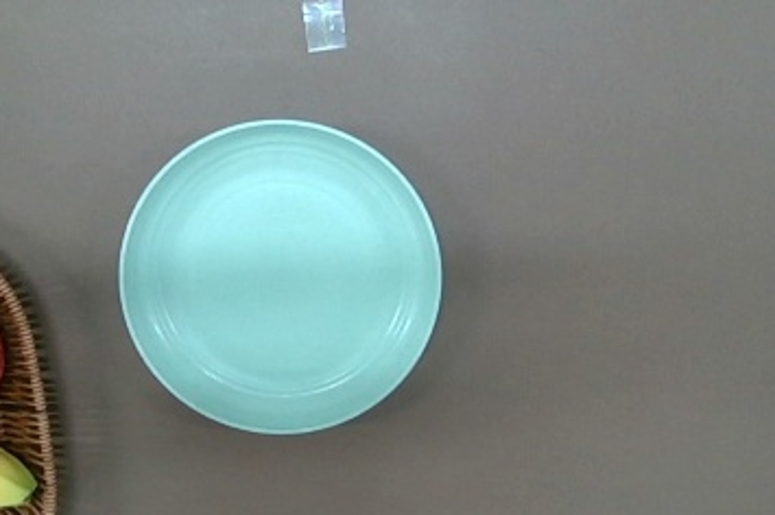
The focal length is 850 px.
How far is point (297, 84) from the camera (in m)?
0.52
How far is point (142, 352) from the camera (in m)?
0.53
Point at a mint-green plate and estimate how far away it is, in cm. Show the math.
Pixel: (278, 252)
Opposite edges: (121, 277), (439, 277)
Size in the image = 439 - 121 = 318 px
Physical size ≈ 19.7 cm
Depth = focal length · physical size / size in the image = 850 · 19.7 / 318 = 52.7 cm
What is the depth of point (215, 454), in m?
0.57
